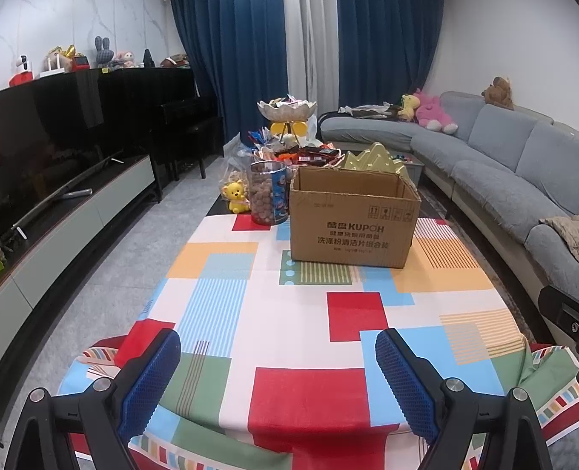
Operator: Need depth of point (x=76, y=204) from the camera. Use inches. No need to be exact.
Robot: 39 in
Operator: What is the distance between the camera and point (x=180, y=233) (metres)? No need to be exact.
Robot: 1.43 m
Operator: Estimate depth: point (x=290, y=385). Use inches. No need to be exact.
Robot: 12 in
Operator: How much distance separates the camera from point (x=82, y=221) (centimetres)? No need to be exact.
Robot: 102 cm
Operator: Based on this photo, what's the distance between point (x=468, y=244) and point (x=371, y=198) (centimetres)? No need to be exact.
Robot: 120 cm
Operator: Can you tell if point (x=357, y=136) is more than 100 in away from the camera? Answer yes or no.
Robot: no
